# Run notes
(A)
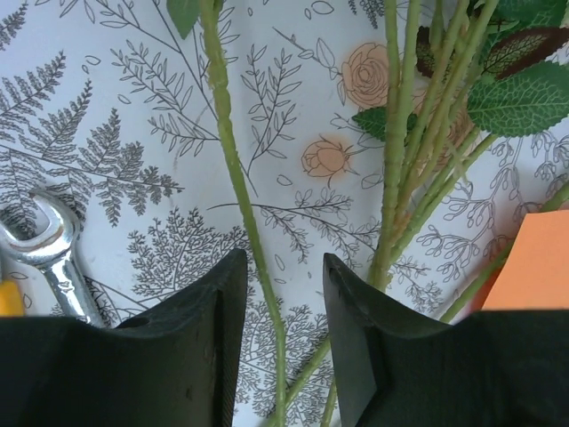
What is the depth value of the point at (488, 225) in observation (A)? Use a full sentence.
The camera is separated from the point at (488, 225) in observation (A) by 7.0 in.
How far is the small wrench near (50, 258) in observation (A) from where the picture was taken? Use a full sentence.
The small wrench near (50, 258) in observation (A) is at a depth of 5.5 in.
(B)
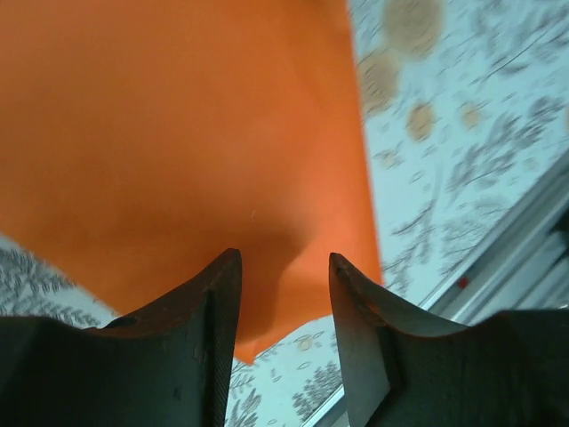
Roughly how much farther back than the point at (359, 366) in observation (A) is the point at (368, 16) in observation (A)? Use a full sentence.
The depth of the point at (368, 16) in observation (A) exceeds that of the point at (359, 366) in observation (A) by 2.7 in.
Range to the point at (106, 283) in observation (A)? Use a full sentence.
The camera sees the point at (106, 283) in observation (A) at a depth of 6.1 in.
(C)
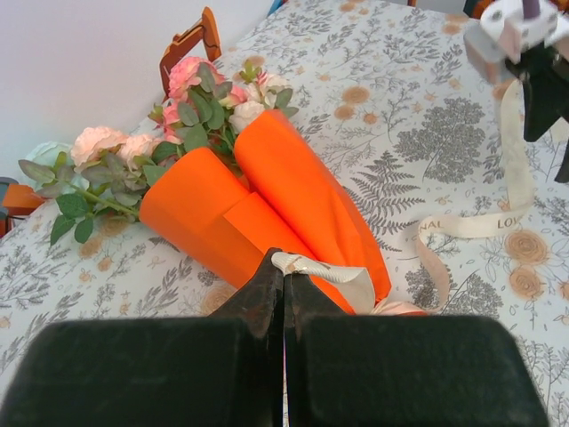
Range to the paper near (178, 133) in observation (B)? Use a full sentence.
The z-distance from the camera to the paper near (178, 133) in observation (B) is 6.0 in.
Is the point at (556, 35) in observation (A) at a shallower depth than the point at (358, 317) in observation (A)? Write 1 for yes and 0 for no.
0
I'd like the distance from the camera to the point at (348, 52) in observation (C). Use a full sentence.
Measured from the camera, the point at (348, 52) in observation (C) is 23.0 in away.
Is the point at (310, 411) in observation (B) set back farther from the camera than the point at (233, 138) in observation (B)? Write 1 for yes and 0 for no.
1
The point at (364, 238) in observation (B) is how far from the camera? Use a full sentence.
The point at (364, 238) in observation (B) is at a depth of 7.9 in.
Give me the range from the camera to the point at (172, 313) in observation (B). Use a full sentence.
Relative to the camera, the point at (172, 313) in observation (B) sits at a depth of 3.2 in.
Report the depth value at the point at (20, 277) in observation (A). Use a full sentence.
The depth of the point at (20, 277) in observation (A) is 5.8 in.
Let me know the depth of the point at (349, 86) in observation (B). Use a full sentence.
The point at (349, 86) in observation (B) lies at roughly 7.0 in from the camera.
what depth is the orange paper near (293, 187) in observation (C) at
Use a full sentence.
From where the picture was taken, the orange paper near (293, 187) in observation (C) is about 13.0 in away.
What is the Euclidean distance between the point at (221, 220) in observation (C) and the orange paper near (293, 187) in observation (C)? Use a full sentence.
Measured in 3D, the distance from the point at (221, 220) in observation (C) to the orange paper near (293, 187) in observation (C) is 2.9 in.
